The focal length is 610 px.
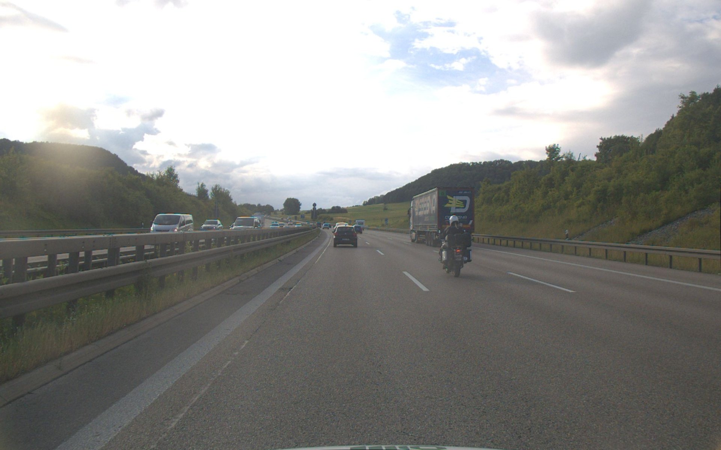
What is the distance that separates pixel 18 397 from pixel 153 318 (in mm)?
3870

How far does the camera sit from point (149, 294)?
31.5 feet

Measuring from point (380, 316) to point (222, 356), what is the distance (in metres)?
3.70

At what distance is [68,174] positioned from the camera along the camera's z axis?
5974 centimetres

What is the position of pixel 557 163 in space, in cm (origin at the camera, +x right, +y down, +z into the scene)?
(2279, -657, 7236)

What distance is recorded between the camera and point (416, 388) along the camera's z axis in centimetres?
572

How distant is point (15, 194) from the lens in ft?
164

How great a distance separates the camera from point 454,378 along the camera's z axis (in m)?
6.03

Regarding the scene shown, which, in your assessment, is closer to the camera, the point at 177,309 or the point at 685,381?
the point at 685,381

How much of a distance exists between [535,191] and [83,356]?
77.7 meters

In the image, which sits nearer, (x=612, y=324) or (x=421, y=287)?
(x=612, y=324)

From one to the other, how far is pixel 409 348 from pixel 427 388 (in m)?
1.77

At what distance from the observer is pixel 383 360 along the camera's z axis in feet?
22.8

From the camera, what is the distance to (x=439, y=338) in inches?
327

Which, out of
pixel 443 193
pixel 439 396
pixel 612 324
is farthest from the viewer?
pixel 443 193

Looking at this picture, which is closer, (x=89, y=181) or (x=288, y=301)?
(x=288, y=301)

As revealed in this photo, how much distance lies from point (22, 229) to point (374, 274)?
37.9 metres

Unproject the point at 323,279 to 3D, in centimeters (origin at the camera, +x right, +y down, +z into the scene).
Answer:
(-122, 156, 1710)

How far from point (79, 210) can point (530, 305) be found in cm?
5418

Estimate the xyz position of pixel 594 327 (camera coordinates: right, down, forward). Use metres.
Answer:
(3.47, 1.54, 9.22)

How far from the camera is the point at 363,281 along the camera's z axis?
16.6m

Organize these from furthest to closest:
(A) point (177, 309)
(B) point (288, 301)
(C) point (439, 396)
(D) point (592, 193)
1. (D) point (592, 193)
2. (B) point (288, 301)
3. (A) point (177, 309)
4. (C) point (439, 396)

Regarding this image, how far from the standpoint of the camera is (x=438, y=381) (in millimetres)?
5961
